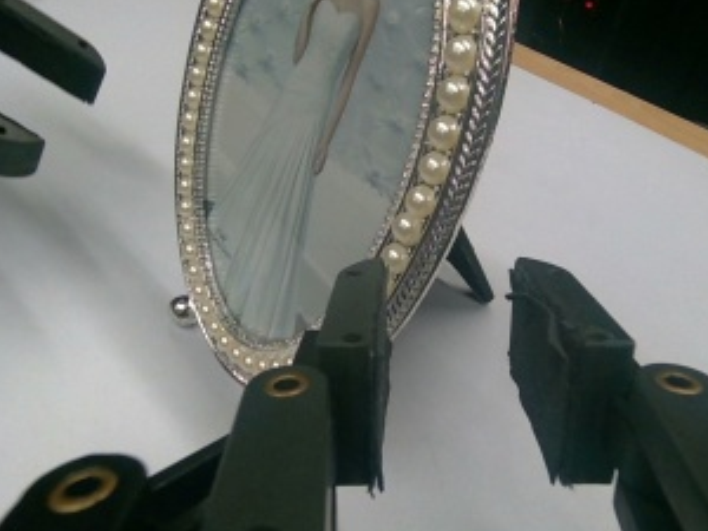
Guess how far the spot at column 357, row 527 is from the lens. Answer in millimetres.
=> About 159 mm from the camera.
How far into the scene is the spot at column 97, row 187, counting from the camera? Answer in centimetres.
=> Its depth is about 26.6 cm.
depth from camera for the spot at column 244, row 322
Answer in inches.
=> Approximately 6.7 in.
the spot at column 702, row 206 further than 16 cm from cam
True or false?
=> true
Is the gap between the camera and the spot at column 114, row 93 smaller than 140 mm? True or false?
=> false
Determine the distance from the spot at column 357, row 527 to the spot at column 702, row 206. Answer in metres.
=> About 0.284 m, straight-line.
